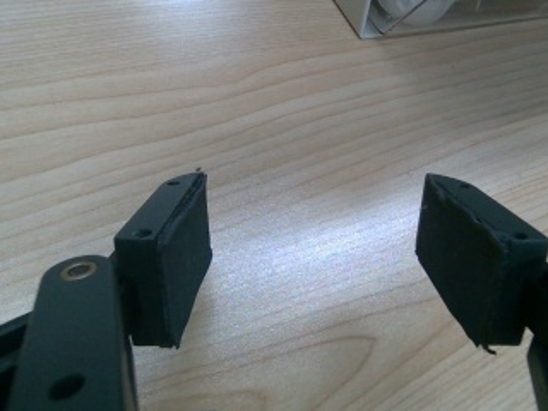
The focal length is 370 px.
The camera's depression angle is 60°.
